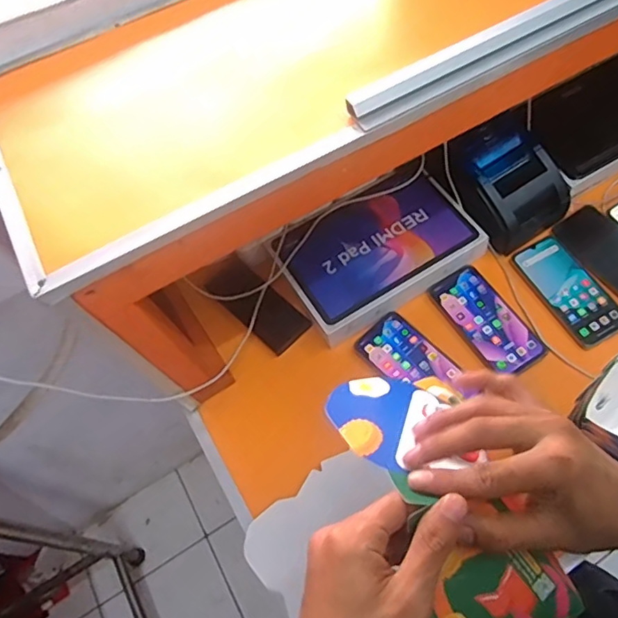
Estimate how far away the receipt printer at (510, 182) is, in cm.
77.4
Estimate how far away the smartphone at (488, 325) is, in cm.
73.4
